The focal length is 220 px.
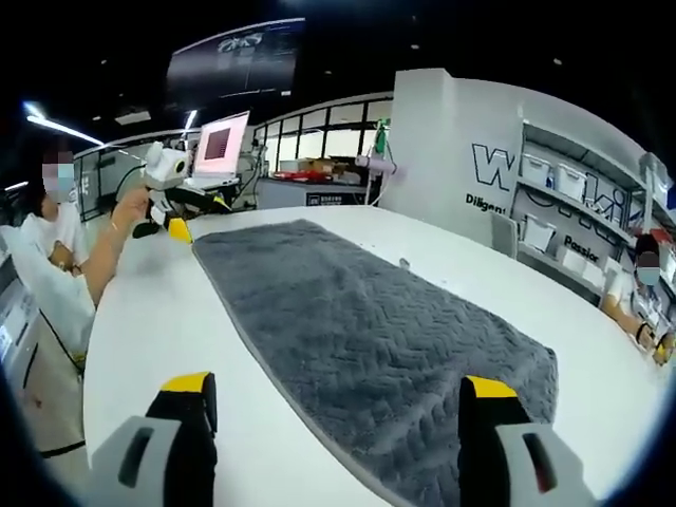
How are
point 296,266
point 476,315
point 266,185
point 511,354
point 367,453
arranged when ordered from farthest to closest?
1. point 266,185
2. point 296,266
3. point 476,315
4. point 511,354
5. point 367,453

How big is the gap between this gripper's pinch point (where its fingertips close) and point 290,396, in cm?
8.5

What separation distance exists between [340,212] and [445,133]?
2.204 meters

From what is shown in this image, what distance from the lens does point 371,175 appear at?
241.3cm

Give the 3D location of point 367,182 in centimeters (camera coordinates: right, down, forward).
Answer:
(35.1, -112.3, 256.7)

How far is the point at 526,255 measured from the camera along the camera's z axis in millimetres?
1635

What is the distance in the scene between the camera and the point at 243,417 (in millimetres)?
145

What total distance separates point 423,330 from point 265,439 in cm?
22.1

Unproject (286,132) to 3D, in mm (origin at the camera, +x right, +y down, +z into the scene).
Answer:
(-1319, -3596, 4753)

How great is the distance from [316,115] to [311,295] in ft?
16.597

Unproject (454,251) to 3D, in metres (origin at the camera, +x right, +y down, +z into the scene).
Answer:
(0.366, -0.068, 0.633)

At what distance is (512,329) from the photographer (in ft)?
0.908

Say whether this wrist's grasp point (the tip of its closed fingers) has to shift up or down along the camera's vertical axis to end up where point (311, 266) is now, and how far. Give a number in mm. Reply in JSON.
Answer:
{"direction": "up", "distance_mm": 67}

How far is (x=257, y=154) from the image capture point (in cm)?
381.4

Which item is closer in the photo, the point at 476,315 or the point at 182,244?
the point at 476,315

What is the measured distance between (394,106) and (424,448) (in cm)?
327.4

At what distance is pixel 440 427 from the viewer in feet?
0.468

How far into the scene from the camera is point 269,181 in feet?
8.263

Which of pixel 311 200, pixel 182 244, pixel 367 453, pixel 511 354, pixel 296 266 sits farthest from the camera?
pixel 311 200

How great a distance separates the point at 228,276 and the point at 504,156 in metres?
2.726

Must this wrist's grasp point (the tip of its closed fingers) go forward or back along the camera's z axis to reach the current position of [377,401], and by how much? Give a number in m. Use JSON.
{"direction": "forward", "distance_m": 0.040}

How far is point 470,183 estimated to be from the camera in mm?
2077

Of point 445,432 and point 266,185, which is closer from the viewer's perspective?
point 445,432

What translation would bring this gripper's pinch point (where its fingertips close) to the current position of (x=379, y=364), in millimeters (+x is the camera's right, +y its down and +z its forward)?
(30, 37, 82)

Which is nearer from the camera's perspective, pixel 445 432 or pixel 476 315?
pixel 445 432

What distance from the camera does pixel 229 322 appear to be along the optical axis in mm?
248

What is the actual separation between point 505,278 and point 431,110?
2614 mm
